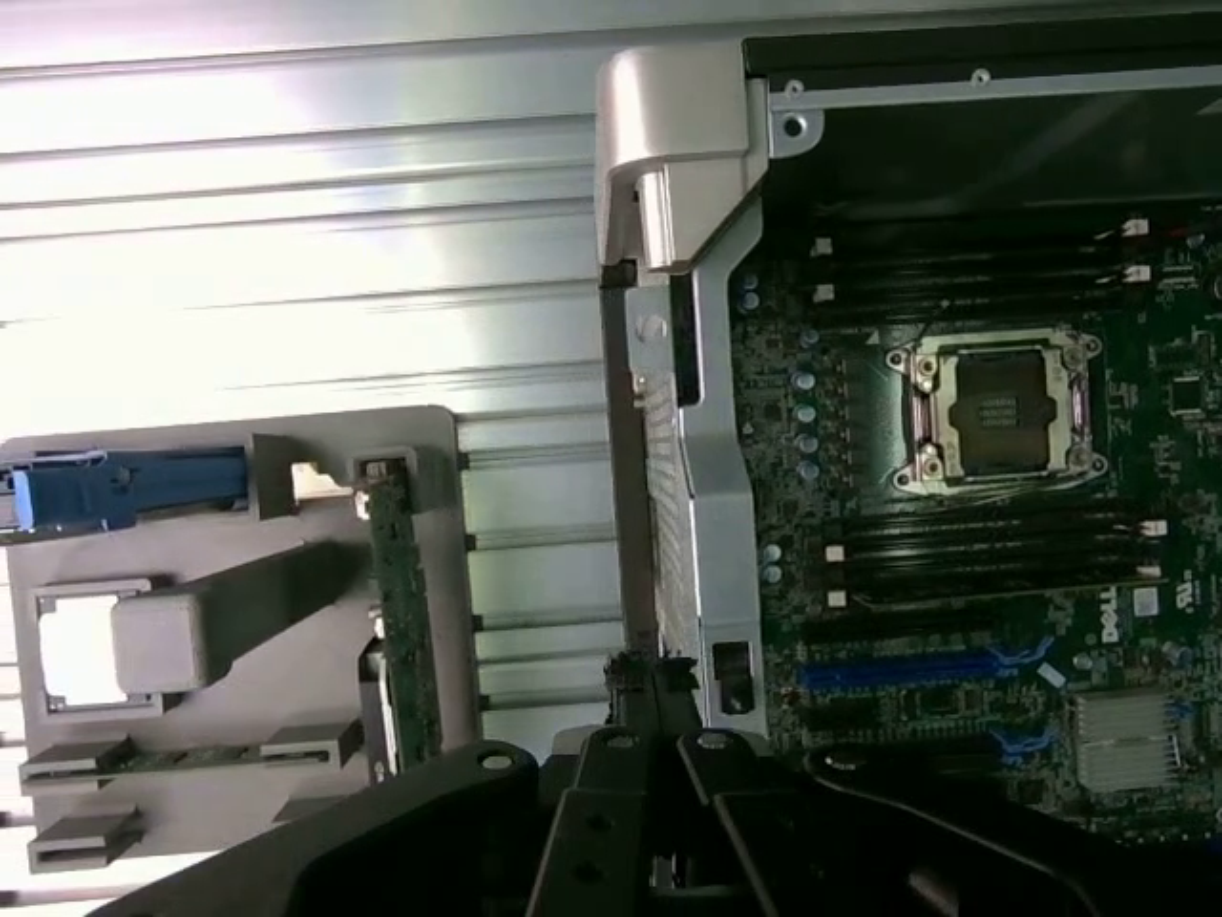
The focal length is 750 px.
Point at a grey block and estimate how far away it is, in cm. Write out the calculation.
Pixel: (83, 841)
Edges: (80, 816), (89, 867)
Size in the image = sqrt((89 - 80)^2 + (867 - 816)^2) = 52 px
Physical size: about 2.5 cm
Distance = focal length * physical size / size in the image = 750 * 2.5 / 52 = 36.1 cm
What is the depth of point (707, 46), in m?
0.19
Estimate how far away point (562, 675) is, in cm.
36.8
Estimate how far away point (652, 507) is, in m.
0.34
